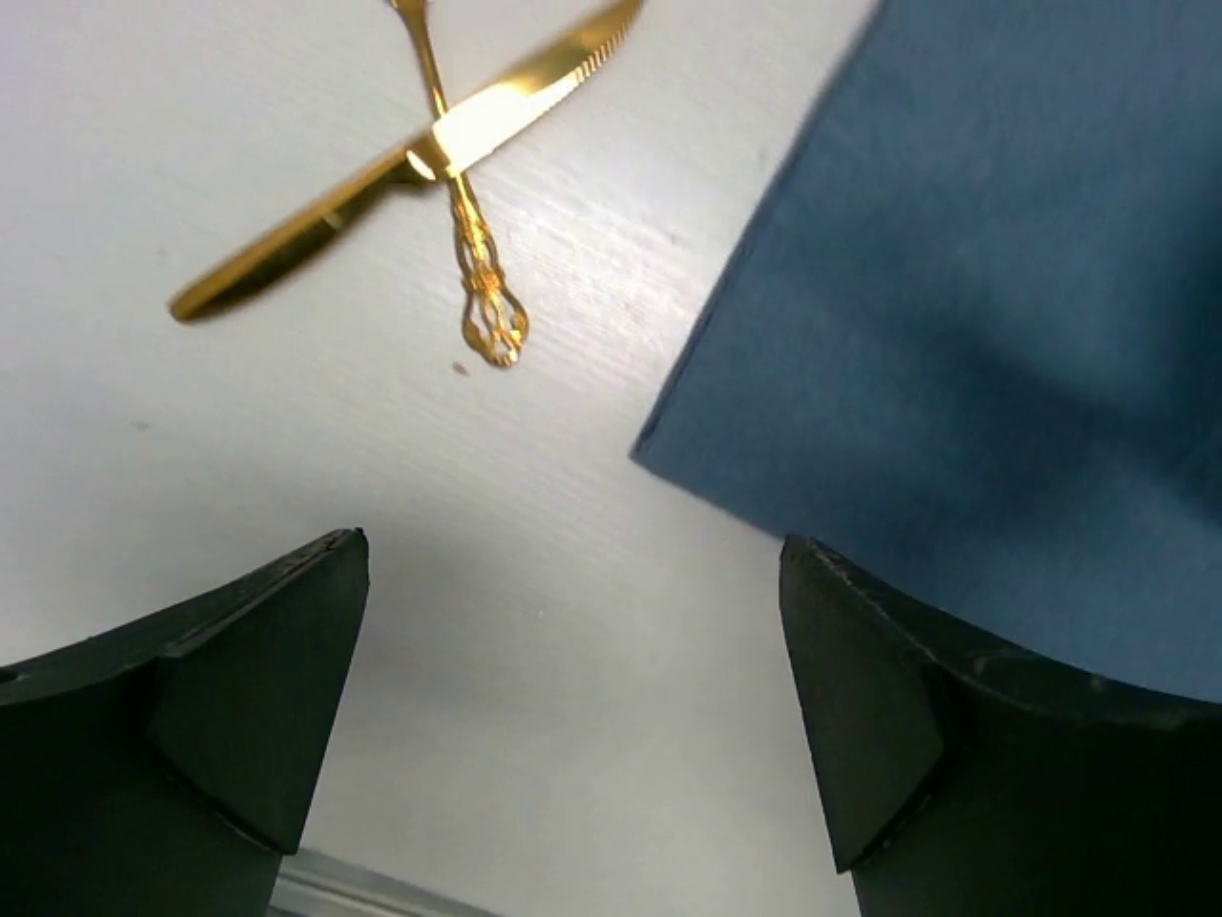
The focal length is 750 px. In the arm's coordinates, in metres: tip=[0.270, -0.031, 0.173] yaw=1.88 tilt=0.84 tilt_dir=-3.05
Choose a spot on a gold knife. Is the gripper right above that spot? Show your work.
Gold knife: pixel (510, 104)
Spot straight below the gripper: (494, 479)
Offset right in the image ≈ 0.007 m
Offset up in the image ≈ 0.146 m
Image right, in the arm's axes = (cos(yaw), sin(yaw)) = (cos(1.88), sin(1.88)) = (-0.304, 0.953)
Image up, in the arm's axes = (-sin(yaw), cos(yaw)) = (-0.953, -0.304)
Move = offset right × image right + offset up × image up = 0.007 × (-0.304, 0.953) + 0.146 × (-0.953, -0.304) = (-0.141, -0.038) m
Target = tip + move = (0.270, -0.031) + (-0.141, -0.038) = (0.129, -0.069) m
Length of the move = √((-0.141)² + (-0.038)²) = 0.146 m
Lined up (within 0.02 m)? 0.146 ≥ 0.02, so no
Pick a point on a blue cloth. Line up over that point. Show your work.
Blue cloth: pixel (948, 373)
Spot straight below the gripper: (494, 479)
Offset right in the image ≈ 0.200 m
Offset up in the image ≈ 0.045 m
Image right, in the arm's axes = (cos(yaw), sin(yaw)) = (cos(1.88), sin(1.88)) = (-0.304, 0.953)
Image up, in the arm's axes = (-sin(yaw), cos(yaw)) = (-0.953, -0.304)
Move = offset right × image right + offset up × image up = 0.200 × (-0.304, 0.953) + 0.045 × (-0.953, -0.304) = (-0.104, 0.177) m
Target = tip + move = (0.270, -0.031) + (-0.104, 0.177) = (0.166, 0.146) m
Length of the move = √((-0.104)² + 0.177²) = 0.205 m
Lined up to begin with (within 0.02 m)? 0.205 ≥ 0.02, so no
